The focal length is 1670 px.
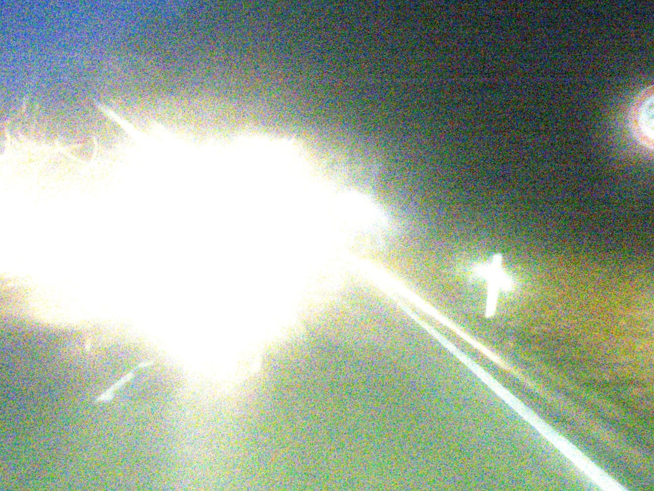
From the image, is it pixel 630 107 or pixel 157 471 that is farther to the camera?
pixel 630 107

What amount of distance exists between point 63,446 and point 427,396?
181 inches

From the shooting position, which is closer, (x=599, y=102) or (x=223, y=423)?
(x=223, y=423)

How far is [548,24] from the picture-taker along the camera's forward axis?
48.7 feet

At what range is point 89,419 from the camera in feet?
42.2

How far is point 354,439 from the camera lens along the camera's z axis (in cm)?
1184

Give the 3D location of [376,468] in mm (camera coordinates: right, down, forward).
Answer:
(305, 1367, 10332)

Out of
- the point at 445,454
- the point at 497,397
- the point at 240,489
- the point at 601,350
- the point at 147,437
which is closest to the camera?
the point at 240,489

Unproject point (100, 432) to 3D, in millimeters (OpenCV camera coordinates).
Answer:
(-1603, 1314, 11853)

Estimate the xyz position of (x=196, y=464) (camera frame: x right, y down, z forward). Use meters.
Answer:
(-0.81, 1.35, 10.38)

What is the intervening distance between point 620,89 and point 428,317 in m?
12.3

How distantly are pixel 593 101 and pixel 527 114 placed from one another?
60cm

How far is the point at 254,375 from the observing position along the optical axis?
16917mm

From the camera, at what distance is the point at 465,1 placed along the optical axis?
48.7 ft

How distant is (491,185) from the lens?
1475 centimetres

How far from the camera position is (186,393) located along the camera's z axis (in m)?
14.8

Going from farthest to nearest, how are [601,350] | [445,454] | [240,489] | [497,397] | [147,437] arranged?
1. [601,350]
2. [497,397]
3. [147,437]
4. [445,454]
5. [240,489]

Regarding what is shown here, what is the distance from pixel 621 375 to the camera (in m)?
15.2

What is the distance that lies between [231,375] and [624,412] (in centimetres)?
528

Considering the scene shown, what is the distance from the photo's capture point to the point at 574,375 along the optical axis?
15052mm

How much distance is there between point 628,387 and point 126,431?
477cm

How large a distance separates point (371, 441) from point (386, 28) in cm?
3500

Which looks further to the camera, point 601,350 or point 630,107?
point 601,350
